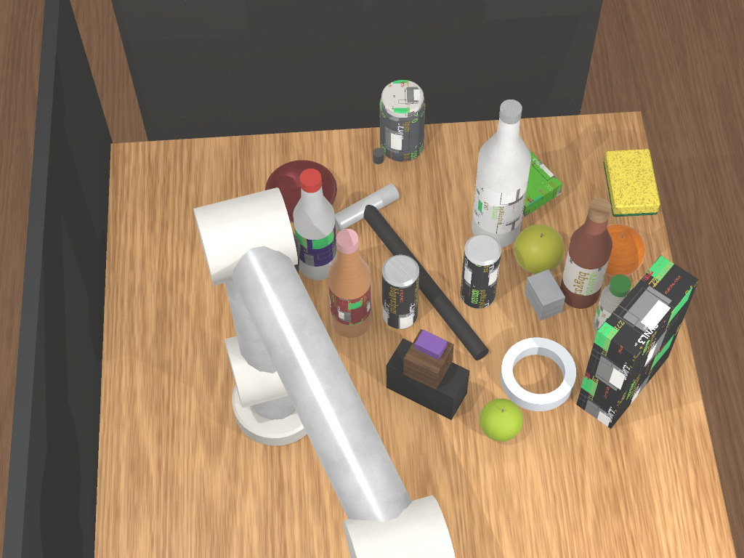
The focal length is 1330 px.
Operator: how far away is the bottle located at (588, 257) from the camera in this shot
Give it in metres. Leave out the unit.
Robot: 1.88
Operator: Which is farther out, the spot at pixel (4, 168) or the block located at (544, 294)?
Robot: spot at pixel (4, 168)
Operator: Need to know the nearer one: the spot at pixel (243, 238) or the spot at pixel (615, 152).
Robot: spot at pixel (243, 238)
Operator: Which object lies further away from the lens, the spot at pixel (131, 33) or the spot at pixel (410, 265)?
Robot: spot at pixel (131, 33)
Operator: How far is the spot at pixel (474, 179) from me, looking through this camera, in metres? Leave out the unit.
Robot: 2.13
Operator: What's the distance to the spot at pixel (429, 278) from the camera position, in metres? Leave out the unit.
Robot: 2.01
